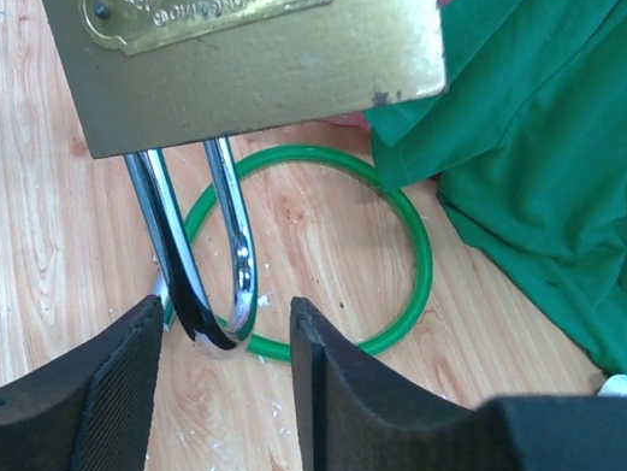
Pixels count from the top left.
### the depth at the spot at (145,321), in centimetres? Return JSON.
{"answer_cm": 11.7}

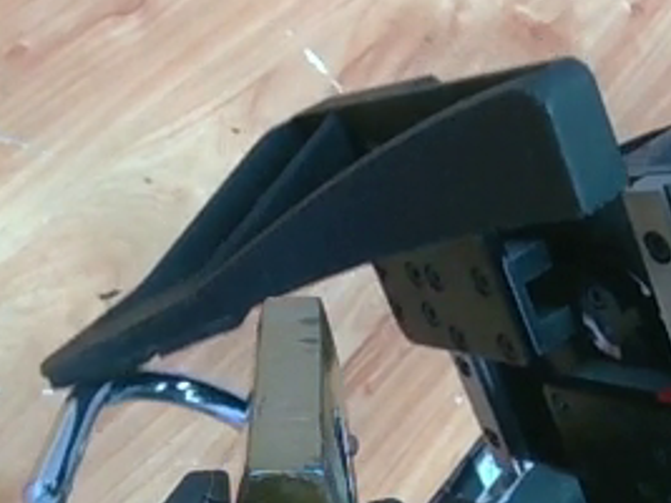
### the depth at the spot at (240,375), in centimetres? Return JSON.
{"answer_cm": 44.9}

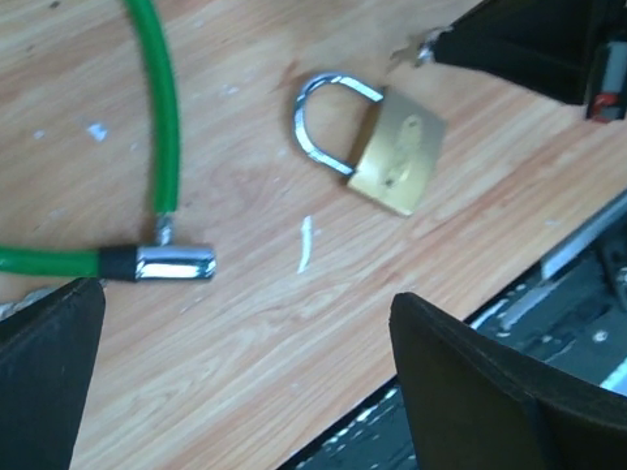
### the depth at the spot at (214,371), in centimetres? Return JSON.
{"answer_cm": 31.9}

